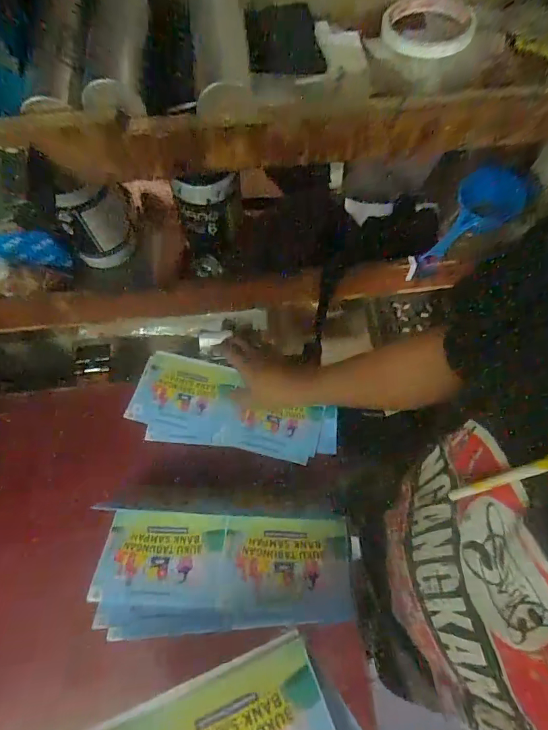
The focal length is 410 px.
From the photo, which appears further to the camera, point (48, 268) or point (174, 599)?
point (48, 268)

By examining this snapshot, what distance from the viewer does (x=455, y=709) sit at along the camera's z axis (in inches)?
12.80

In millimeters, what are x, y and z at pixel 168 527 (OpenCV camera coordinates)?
(-137, 213, 522)

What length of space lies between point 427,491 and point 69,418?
54.4cm

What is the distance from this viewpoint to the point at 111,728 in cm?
33.1

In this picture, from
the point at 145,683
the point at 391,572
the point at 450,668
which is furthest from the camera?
the point at 145,683

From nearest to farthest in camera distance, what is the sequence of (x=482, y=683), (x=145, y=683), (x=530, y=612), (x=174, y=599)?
1. (x=530, y=612)
2. (x=482, y=683)
3. (x=174, y=599)
4. (x=145, y=683)

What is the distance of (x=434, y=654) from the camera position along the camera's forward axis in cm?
34.1

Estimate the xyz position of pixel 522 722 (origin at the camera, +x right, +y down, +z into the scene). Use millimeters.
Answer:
(151, 219, 236)

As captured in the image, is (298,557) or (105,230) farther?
(105,230)

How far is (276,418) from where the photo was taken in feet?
2.153

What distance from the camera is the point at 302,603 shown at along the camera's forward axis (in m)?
0.458

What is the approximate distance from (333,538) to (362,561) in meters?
0.045

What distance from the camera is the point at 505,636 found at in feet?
0.793

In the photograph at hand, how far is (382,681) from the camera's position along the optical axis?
0.372 metres

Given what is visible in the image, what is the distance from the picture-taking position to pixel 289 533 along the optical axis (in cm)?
50.6

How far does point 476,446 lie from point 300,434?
379 millimetres

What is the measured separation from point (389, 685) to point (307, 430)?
0.346m

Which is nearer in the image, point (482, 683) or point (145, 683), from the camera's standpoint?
point (482, 683)

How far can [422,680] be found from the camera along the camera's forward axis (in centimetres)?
36.1

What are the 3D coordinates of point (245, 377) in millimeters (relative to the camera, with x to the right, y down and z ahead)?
(-42, 20, 598)

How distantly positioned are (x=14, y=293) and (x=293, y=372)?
0.425 metres

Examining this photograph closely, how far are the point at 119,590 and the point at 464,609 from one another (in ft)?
1.271
